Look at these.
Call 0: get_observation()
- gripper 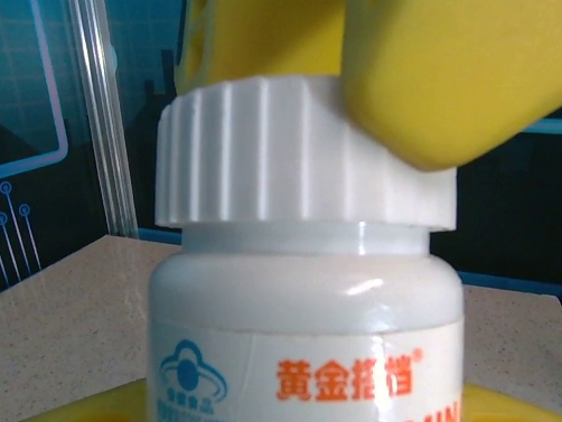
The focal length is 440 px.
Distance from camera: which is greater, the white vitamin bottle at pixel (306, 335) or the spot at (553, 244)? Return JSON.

{"answer": "spot at (553, 244)"}

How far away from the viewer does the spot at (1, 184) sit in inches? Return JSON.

{"answer_in": 23.8}

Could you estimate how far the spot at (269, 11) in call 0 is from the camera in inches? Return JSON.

{"answer_in": 3.5}

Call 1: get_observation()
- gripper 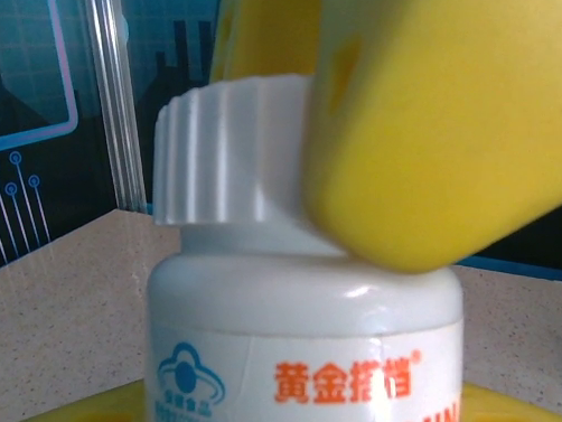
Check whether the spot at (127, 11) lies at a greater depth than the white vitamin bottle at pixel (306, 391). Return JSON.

{"answer": true}

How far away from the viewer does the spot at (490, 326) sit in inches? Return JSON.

{"answer_in": 17.8}

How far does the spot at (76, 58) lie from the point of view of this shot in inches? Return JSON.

{"answer_in": 26.8}

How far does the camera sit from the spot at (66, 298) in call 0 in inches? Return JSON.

{"answer_in": 22.4}

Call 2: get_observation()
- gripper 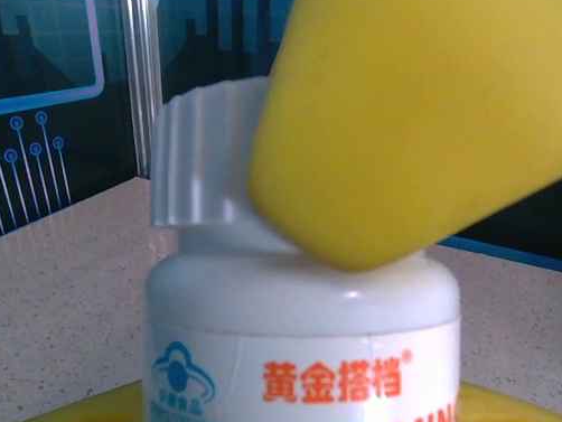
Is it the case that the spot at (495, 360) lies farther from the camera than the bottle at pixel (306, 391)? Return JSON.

{"answer": true}

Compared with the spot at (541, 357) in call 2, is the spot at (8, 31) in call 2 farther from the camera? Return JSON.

{"answer": true}

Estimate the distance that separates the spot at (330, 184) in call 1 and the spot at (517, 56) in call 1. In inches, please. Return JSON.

{"answer_in": 0.8}

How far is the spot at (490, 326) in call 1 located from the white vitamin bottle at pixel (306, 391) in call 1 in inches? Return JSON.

{"answer_in": 18.7}

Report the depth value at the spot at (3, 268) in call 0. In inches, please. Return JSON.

{"answer_in": 24.1}

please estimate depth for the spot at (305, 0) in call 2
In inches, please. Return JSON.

{"answer_in": 1.8}

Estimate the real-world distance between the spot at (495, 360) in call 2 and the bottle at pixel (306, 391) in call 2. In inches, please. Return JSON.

{"answer_in": 15.9}

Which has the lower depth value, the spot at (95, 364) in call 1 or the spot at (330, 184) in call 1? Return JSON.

{"answer": "spot at (330, 184) in call 1"}

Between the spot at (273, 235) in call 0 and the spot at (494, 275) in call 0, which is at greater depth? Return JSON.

{"answer": "spot at (494, 275) in call 0"}

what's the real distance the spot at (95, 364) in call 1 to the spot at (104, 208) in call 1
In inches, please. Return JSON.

{"answer_in": 16.5}

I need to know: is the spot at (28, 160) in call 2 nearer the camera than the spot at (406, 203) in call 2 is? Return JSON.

{"answer": false}

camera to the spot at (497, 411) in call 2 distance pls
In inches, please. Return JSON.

{"answer_in": 2.6}

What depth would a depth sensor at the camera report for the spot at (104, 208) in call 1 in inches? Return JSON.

{"answer_in": 30.4}

